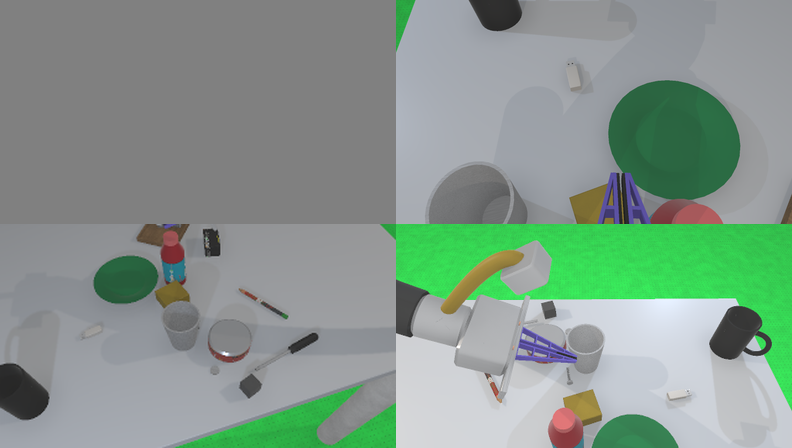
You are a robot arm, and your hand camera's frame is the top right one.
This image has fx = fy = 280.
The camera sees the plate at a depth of 32.8 centimeters.
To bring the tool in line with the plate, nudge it right.
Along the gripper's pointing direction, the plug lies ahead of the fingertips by 24.4 centimeters.
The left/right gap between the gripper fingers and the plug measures 4.5 centimeters left.
